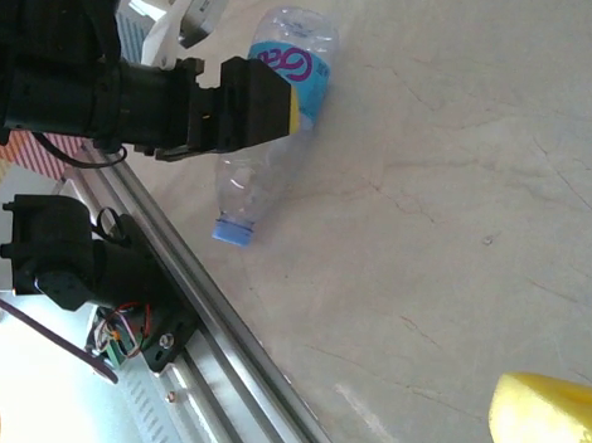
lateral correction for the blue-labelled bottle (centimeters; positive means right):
+5
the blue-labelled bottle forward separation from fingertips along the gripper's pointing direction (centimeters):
36
